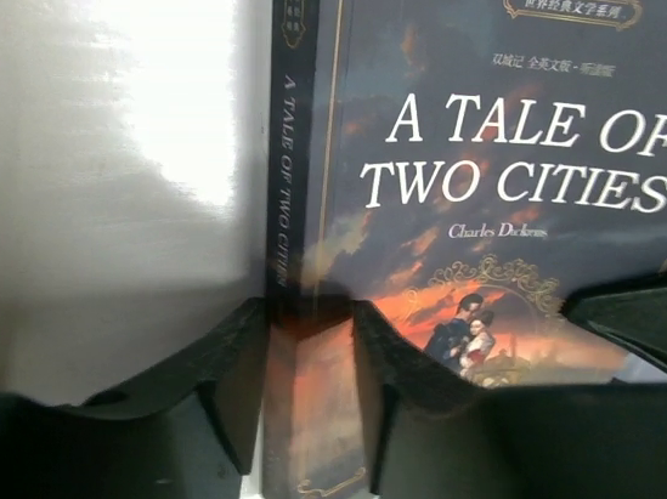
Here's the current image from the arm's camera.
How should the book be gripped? Grip it gently but firmly along the spine so the cover doesn't bend or crease.
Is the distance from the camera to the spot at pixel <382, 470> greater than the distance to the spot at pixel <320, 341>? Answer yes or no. No.
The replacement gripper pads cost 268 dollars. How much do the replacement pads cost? 268 dollars
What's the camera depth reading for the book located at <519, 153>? Approx. 13.7 centimeters.
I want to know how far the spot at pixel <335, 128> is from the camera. Approx. 11.3 centimeters.
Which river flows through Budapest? The Danube
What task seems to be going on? A gripper seems to be grasping a book by its spine, or about to.
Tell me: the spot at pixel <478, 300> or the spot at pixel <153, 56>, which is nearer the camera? The spot at pixel <153, 56>.
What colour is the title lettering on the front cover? White
